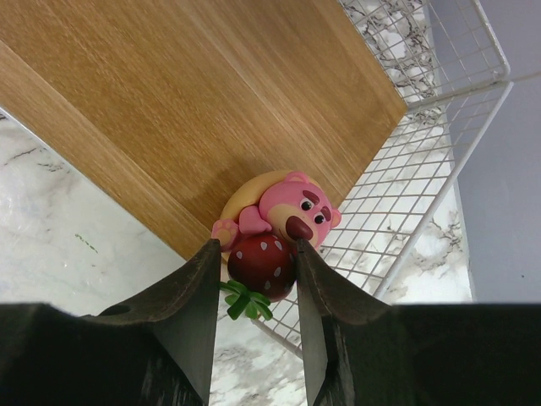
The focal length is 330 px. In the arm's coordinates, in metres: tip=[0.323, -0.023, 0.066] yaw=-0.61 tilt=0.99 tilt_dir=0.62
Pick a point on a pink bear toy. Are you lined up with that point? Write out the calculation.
Pink bear toy: pixel (287, 211)
Spot straight below the gripper: (259, 248)
Offset right in the picture: about 0.010 m
Offset up in the picture: about 0.017 m
Picture right, in the arm's axes = (cos(yaw), sin(yaw)) = (cos(-0.61), sin(-0.61)) = (0.820, -0.573)
Picture up, in the arm's axes = (-sin(yaw), cos(yaw)) = (0.573, 0.820)
Move = offset right * picture right + offset up * picture up = 0.010 * (0.820, -0.573) + 0.017 * (0.573, 0.820) = (0.018, 0.008) m
New position = tip + move = (0.323, -0.023) + (0.018, 0.008) = (0.341, -0.015) m
Distance to move = sqrt(0.018^2 + 0.008^2) = 0.01970 m
Lined up (within 0.02 m)? 0.01970 < 0.02, so yes
